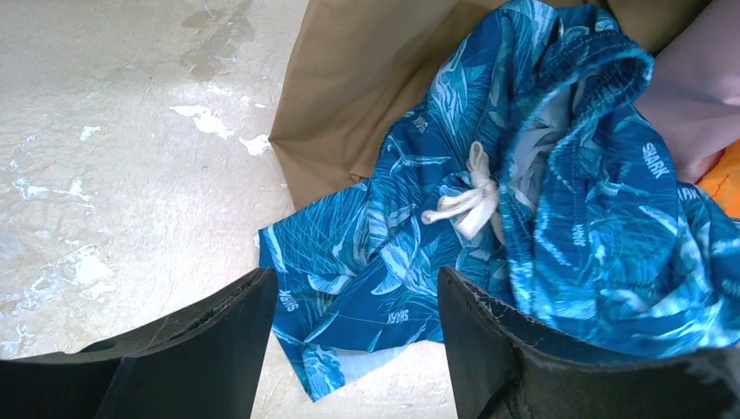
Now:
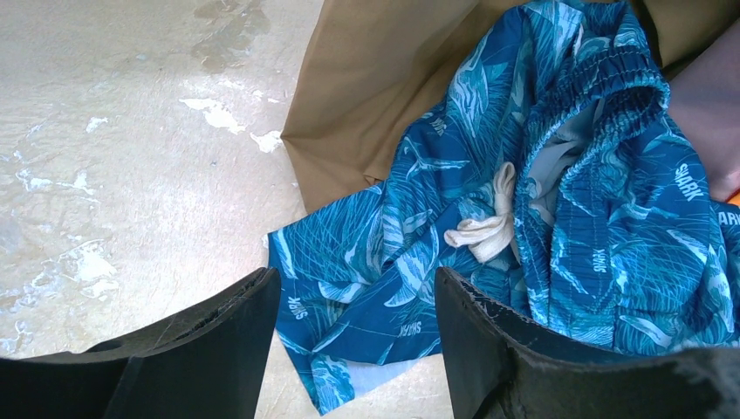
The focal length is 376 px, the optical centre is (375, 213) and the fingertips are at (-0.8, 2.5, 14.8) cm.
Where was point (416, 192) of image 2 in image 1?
[400, 187]
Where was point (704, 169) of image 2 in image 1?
[669, 152]
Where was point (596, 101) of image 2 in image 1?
[575, 86]
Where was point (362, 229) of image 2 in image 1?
[349, 224]
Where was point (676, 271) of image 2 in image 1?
[649, 243]
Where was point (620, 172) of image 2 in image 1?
[595, 154]
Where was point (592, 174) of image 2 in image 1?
[574, 153]
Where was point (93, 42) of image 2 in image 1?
[84, 53]
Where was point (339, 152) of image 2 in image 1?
[325, 153]
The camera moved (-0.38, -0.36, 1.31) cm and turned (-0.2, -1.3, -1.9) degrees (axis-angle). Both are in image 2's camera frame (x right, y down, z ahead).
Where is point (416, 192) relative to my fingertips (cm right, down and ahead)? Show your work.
Same point in image 1: (400, 187)
Lens distortion: small
With the camera's turn undone = (400, 187) rotated by (0.2, 1.3, 1.9) degrees = (409, 187)
Parallax in x = 409 - 416 = -7 px, too small to triangulate
Depth by eye ≈ 24.7 cm
Right of the camera = (x - centre x) × depth / focal length = (416 - 375) × 24.7 / 376 = 2.7 cm
Down from the camera = (y - centre y) × depth / focal length = (192 - 213) × 24.7 / 376 = -1.4 cm
Offset = (right, down, depth) - fingertips = (2.7, -1.4, 24.7) - (-0.8, 2.5, 14.8) = (3.5, -3.9, 9.9) cm
Would the fingertips close on that exact spot? no
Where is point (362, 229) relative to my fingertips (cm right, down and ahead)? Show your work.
Same point in image 1: (349, 224)
Lens distortion: small
With the camera's turn undone = (349, 224) rotated by (0.2, 1.3, 1.9) degrees = (357, 222)
Parallax in y = 222 - 229 = -7 px, too small to triangulate
Depth by eye ≈ 25.1 cm
Right of the camera = (x - centre x) × depth / focal length = (362 - 375) × 25.1 / 376 = -0.9 cm
Down from the camera = (y - centre y) × depth / focal length = (229 - 213) × 25.1 / 376 = 1.1 cm
Offset = (right, down, depth) - fingertips = (-0.9, 1.1, 25.1) - (-0.8, 2.5, 14.8) = (-0.1, -1.4, 10.3) cm
Would the fingertips close on that exact spot? no
